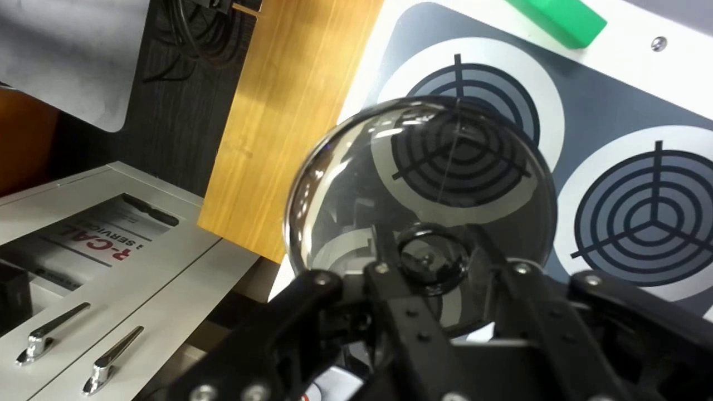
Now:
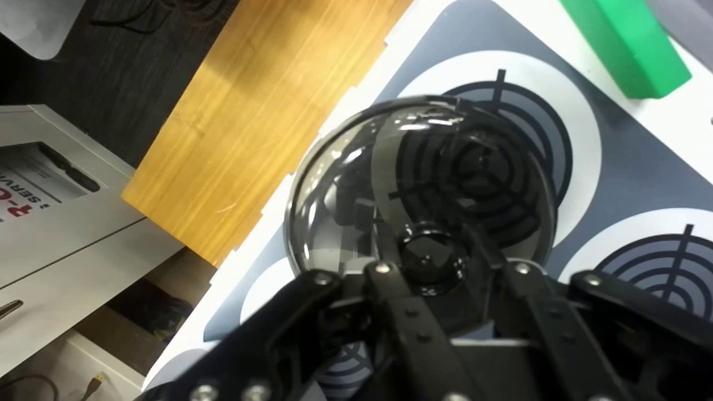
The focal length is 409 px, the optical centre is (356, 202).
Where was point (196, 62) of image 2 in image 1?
[231, 91]
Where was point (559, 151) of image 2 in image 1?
[523, 107]
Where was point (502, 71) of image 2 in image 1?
[458, 55]
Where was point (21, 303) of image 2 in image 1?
[142, 328]
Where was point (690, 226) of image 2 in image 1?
[660, 142]
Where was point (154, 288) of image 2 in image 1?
[243, 298]
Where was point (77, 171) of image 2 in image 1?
[158, 211]
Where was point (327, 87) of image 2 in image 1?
[348, 85]
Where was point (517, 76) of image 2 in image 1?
[470, 56]
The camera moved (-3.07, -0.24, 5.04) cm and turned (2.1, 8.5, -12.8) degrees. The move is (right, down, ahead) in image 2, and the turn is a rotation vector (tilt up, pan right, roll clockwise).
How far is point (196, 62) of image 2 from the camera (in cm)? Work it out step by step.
Match in image 1: (231, 91)
Lens distortion: small
With the camera's turn undone = (231, 91) rotated by (-2.1, -8.5, 12.8) degrees = (191, 69)
Parallax in y = 69 - 62 = 7 px, too small to triangulate
Depth ≈ 104.5 cm
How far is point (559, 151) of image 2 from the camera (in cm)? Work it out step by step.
Match in image 1: (523, 107)
Lens distortion: small
With the camera's turn undone = (523, 107) rotated by (-2.1, -8.5, 12.8) degrees = (469, 157)
Parallax in x = 469 - 559 = -90 px
Pixels from centre = 469 - 356 = 113 px
Depth = (focal length · move right - pixels from centre · move ahead) / parallax = (409 · (-3.07) - 113 · 5.04) / (-90) = (-1255.63 - 569.52) / (-90) = -1825.15 / (-90) = 20.3 cm
